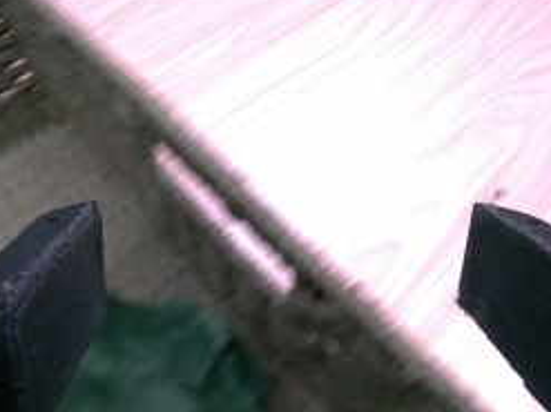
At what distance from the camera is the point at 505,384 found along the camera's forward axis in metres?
0.25

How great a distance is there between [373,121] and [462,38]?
12.0 cm

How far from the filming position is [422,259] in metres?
0.28

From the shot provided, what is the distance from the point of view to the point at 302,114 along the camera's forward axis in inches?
12.77

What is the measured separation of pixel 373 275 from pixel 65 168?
189 millimetres

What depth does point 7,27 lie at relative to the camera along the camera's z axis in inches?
10.47

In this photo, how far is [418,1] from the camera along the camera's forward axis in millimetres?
401

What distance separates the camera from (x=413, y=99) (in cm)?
34.2

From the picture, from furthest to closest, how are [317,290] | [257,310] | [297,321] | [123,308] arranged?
1. [123,308]
2. [257,310]
3. [297,321]
4. [317,290]

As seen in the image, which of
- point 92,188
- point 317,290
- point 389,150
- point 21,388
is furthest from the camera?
point 389,150

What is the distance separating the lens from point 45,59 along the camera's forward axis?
24.0 centimetres

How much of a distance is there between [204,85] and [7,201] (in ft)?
0.48

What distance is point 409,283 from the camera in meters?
0.27

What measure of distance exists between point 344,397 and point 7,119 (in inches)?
10.21

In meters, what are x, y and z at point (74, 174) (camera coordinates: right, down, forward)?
(-0.119, -0.019, 0.280)

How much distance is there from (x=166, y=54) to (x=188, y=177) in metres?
0.17

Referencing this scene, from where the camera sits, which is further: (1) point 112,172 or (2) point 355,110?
(2) point 355,110

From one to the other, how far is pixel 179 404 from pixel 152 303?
0.167 ft

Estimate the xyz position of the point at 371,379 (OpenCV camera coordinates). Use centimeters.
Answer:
(3.0, 5.5, 15.7)

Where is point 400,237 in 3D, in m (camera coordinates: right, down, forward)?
(0.071, 0.018, 0.283)

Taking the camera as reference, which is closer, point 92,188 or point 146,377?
point 146,377

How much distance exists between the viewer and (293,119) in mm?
322
